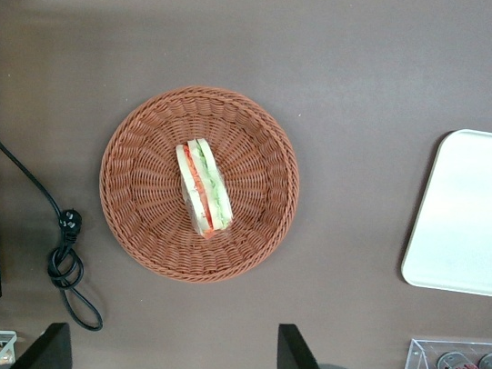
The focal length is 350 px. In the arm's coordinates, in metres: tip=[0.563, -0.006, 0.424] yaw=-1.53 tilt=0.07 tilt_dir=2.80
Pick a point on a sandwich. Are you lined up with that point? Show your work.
Sandwich: at (205, 197)
Spot straight below the gripper: (199, 201)
Error right in the picture ≈ 0.009 m
Error up in the picture ≈ 0.004 m
Picture right, in the arm's axes = (cos(yaw), sin(yaw)) = (cos(-1.53), sin(-1.53)) = (0.041, -0.999)
Picture up, in the arm's axes = (-sin(yaw), cos(yaw)) = (0.999, 0.041)
Move = error right × picture right + error up × picture up = 0.009 × (0.041, -0.999) + 0.004 × (0.999, 0.041) = (0.004, -0.009) m
Goal = tip + move = (0.563, -0.006) + (0.004, -0.009) = (0.567, -0.015) m
Length of the move = √(0.004² + (-0.009)²) = 0.010 m
Lined up (within 0.02 m)? 0.010 < 0.02, so yes
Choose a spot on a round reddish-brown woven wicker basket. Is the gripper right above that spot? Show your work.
Round reddish-brown woven wicker basket: at (143, 204)
Spot straight below the gripper: (199, 201)
Error right in the picture ≈ -0.093 m
Error up in the picture ≈ -0.023 m
Picture right, in the arm's axes = (cos(yaw), sin(yaw)) = (cos(-1.53), sin(-1.53)) = (0.041, -0.999)
Picture up, in the arm's axes = (-sin(yaw), cos(yaw)) = (0.999, 0.041)
Move = error right × picture right + error up × picture up = -0.093 × (0.041, -0.999) + (-0.023) × (0.999, 0.041) = (-0.027, 0.092) m
Goal = tip + move = (0.563, -0.006) + (-0.027, 0.092) = (0.536, 0.086) m
Length of the move = √((-0.027)² + 0.092²) = 0.096 m
Lined up (within 0.02 m)? 0.096 ≥ 0.02, so no
